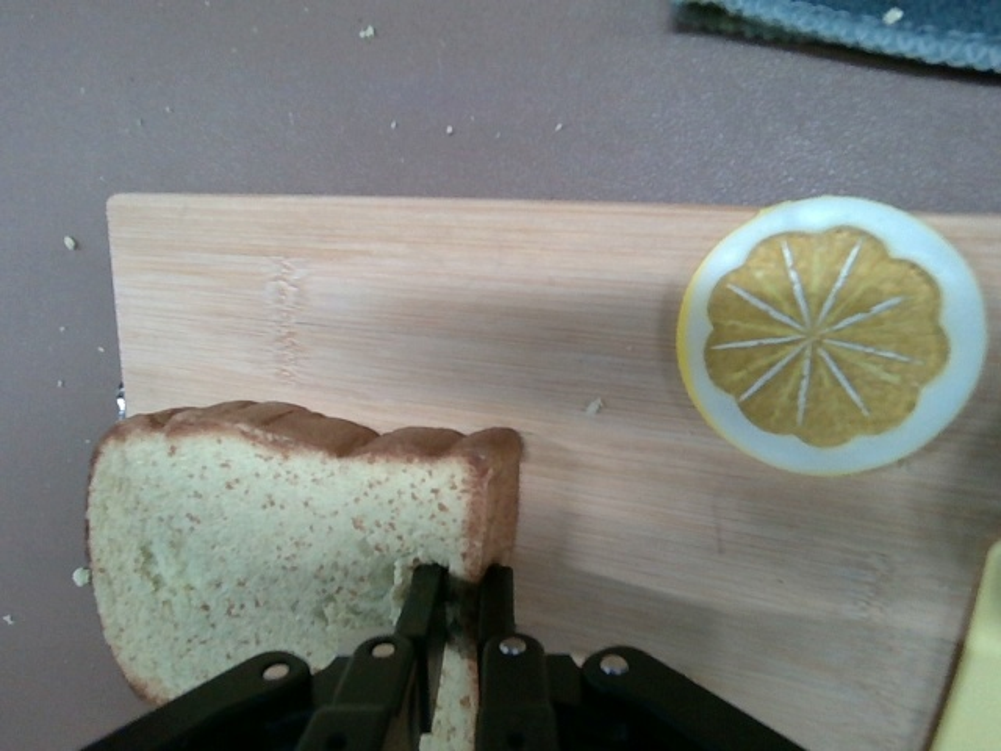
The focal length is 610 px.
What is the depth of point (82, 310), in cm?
22.3
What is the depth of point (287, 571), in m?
0.167
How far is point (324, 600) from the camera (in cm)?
16.5
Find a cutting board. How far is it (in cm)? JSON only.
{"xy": [807, 595], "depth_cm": 14.1}
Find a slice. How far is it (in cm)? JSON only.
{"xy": [255, 528], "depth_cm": 16.9}
